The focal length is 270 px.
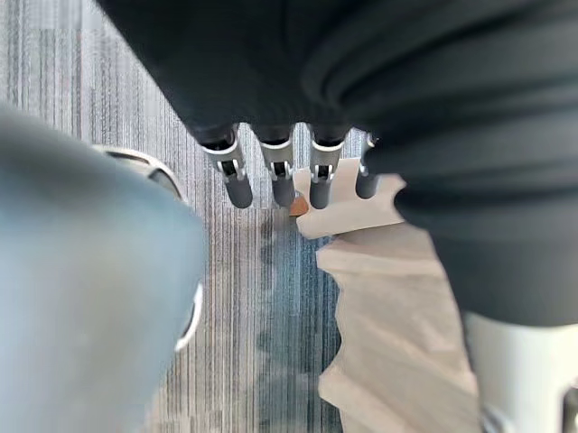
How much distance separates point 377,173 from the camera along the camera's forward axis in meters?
0.07

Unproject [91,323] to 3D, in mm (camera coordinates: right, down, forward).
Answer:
(-63, 30, 84)

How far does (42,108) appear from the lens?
0.49 metres

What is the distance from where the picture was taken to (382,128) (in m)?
0.07

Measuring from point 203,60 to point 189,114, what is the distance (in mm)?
26

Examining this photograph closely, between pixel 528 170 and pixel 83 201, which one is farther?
pixel 83 201

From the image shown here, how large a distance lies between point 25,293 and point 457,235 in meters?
0.11

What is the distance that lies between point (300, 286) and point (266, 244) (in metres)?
0.14

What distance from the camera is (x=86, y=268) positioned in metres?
0.08

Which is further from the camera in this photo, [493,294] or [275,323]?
[275,323]

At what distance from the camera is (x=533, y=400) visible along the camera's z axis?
67 millimetres

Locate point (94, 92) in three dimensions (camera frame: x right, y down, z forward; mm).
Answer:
(-375, -246, 507)

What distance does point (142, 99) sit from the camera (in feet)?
1.75

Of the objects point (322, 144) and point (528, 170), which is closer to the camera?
point (528, 170)

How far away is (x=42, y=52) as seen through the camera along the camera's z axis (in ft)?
1.57

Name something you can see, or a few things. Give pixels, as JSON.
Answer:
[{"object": "beige bed skirt", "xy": [379, 298]}]

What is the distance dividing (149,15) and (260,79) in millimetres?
26

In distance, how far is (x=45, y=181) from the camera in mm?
82
